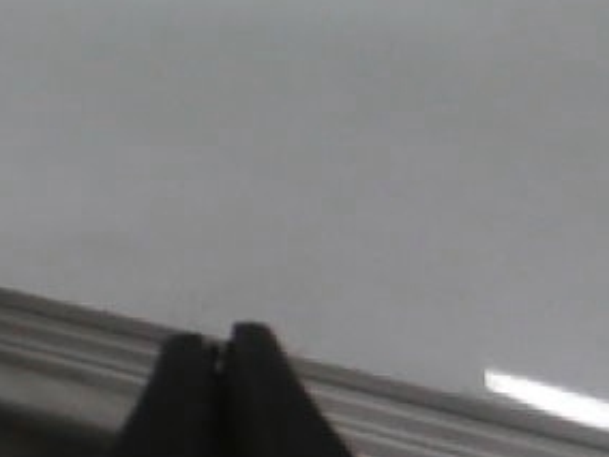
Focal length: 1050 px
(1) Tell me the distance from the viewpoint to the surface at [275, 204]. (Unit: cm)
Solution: 21.1 cm.
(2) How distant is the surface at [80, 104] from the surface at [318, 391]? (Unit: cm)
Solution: 7.6 cm.
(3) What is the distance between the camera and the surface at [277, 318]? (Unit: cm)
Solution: 20.9 cm.
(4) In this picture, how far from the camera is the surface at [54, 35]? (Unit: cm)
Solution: 22.2 cm.
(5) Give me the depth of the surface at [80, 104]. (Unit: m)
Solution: 0.217 m.
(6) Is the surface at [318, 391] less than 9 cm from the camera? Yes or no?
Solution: No.
